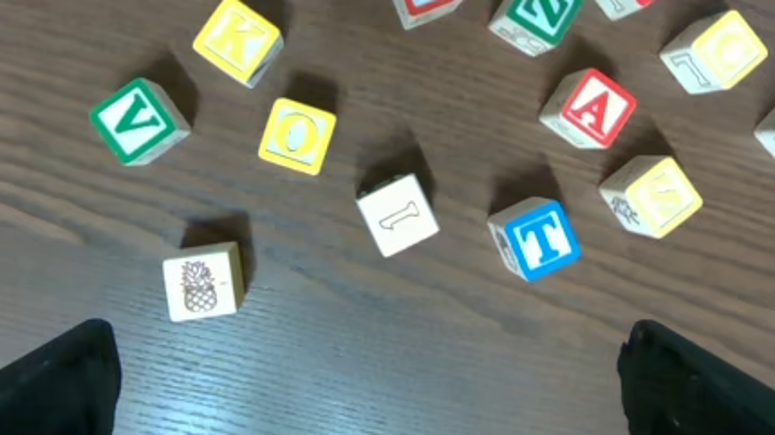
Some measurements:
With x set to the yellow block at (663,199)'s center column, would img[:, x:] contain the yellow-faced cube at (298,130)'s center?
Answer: no
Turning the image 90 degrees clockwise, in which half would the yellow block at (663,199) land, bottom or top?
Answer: bottom
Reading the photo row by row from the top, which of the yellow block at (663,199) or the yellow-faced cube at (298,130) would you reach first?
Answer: the yellow-faced cube
